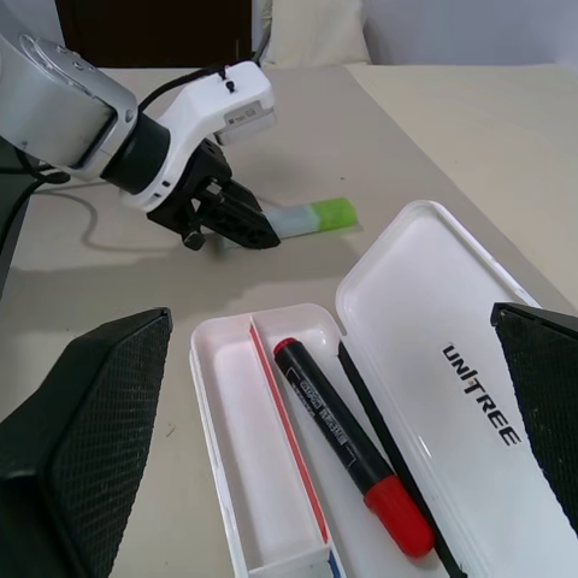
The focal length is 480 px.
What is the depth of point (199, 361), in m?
0.28
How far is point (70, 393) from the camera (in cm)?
6.4
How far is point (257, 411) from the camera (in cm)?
26.1
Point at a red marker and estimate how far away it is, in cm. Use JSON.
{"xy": [387, 496], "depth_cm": 21.4}
